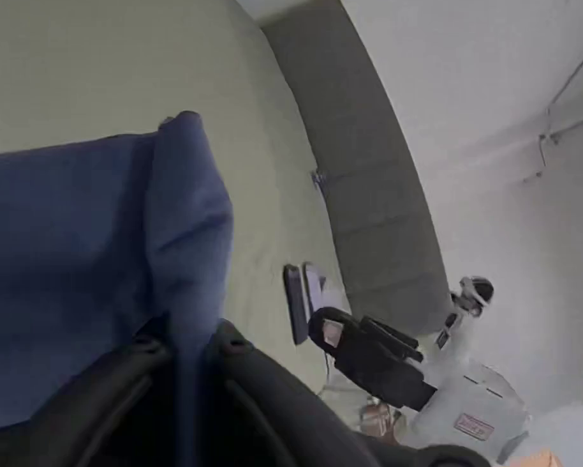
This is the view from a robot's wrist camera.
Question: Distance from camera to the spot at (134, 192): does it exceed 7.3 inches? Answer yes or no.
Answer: No

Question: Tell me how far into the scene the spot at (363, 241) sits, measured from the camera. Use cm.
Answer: 98.9 centimetres

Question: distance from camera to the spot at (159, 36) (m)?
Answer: 0.458 metres

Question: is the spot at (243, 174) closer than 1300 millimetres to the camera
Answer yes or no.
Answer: Yes

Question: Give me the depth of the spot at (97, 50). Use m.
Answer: 0.316 metres

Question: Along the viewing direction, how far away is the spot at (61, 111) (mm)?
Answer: 256 millimetres

